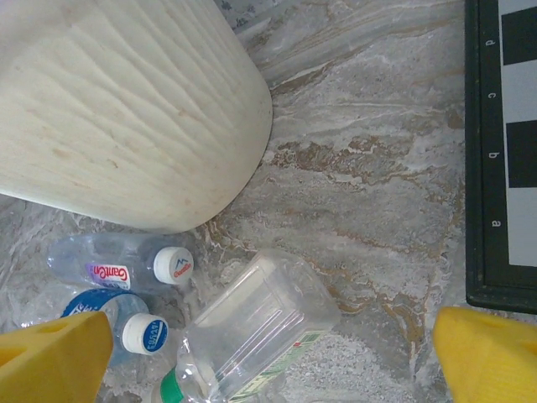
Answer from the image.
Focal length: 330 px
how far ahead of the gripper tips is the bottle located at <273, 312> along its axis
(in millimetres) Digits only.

74

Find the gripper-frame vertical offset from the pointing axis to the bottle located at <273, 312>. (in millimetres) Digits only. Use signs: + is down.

66

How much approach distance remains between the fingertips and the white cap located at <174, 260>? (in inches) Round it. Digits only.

6

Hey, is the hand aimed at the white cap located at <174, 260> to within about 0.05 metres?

No

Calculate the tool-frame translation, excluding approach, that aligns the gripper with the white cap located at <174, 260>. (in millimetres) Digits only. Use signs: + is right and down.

-81, 91

